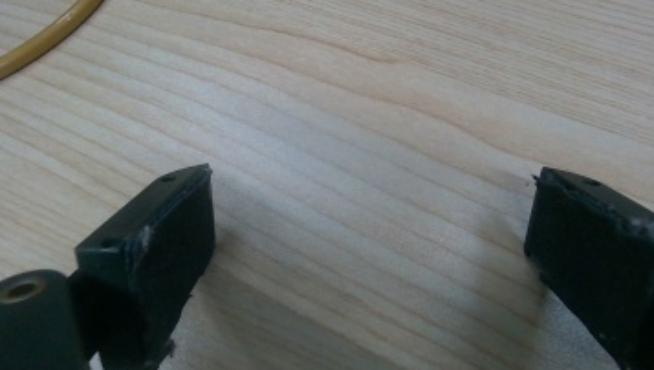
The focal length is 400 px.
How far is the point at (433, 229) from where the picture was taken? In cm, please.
10.7 cm
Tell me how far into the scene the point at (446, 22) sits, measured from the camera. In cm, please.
13.8 cm
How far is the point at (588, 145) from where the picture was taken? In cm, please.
11.5 cm
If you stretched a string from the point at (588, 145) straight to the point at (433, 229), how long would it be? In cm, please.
5.4 cm
